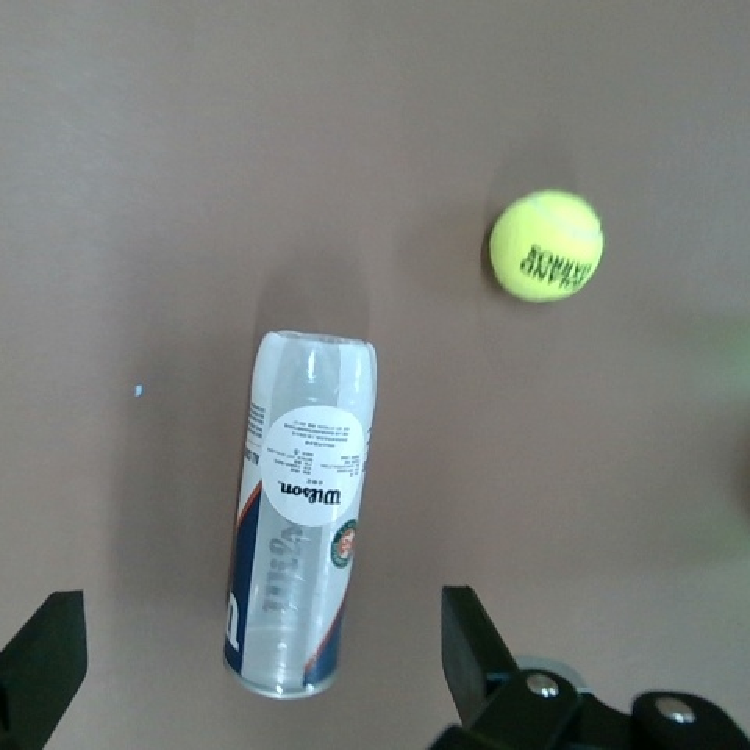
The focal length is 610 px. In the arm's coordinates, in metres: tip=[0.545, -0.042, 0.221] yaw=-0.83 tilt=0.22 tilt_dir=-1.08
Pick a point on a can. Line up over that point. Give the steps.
Can: at (300, 517)
Going straight down, the gripper lands at: (205, 411)
Gap right in the image ≈ 0.047 m
Gap up in the image ≈ -0.050 m
Image right, in the arm's axes = (cos(yaw), sin(yaw)) = (cos(-0.83), sin(-0.83)) = (0.675, -0.738)
Image up, in the arm's axes = (-sin(yaw), cos(yaw)) = (0.738, 0.675)
Move = gap right × image right + gap up × image up = 0.047 × (0.675, -0.738) + (-0.050) × (0.738, 0.675) = (-0.005, -0.068) m
Goal = tip + move = (0.545, -0.042) + (-0.005, -0.068) = (0.540, -0.110) m
Length of the move = √((-0.005)² + (-0.068)²) = 0.068 m
Lined up before the move (within 0.02 m)? 0.068 ≥ 0.02, so no
